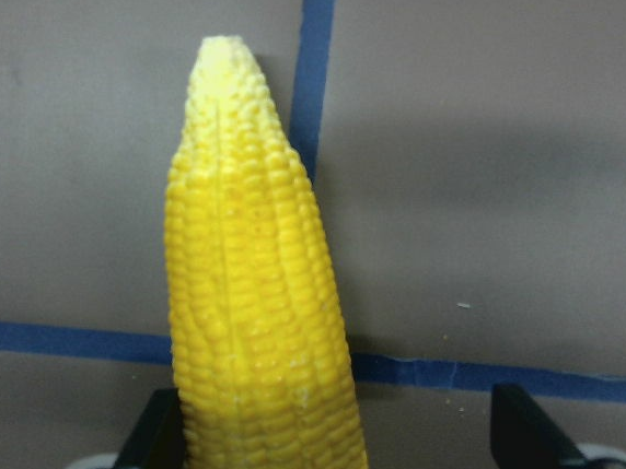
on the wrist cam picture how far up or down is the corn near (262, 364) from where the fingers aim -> up: 24 mm
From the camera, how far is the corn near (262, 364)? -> 126 mm
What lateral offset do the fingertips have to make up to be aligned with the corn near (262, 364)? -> left: 20 mm
